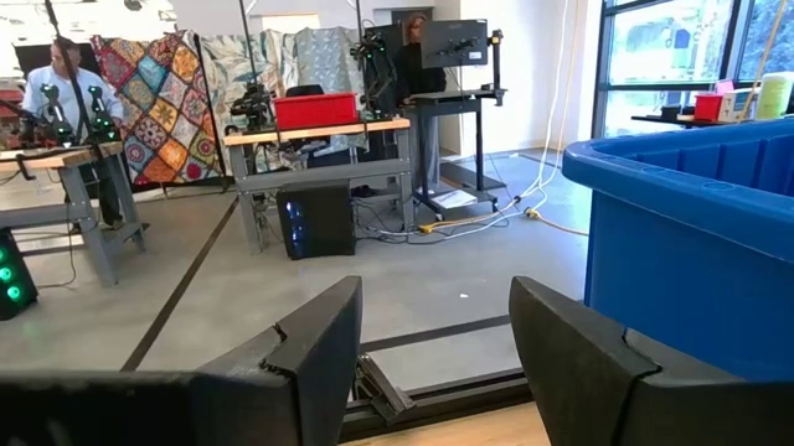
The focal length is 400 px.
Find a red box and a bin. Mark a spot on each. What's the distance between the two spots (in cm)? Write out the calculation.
Red box: pixel (320, 110), depth: about 267.5 cm
Bin: pixel (690, 255), depth: about 17.6 cm
Difference across the image: about 103.1 cm
Depth difference = 267.5 - 17.6 = 249.9 cm
Distance = sqrt(difference across the image^2 + depth difference^2) = sqrt(103.1^2 + 249.9^2) = 270.3 cm
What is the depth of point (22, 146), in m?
2.386
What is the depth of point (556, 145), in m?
5.293
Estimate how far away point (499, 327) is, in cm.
183.4
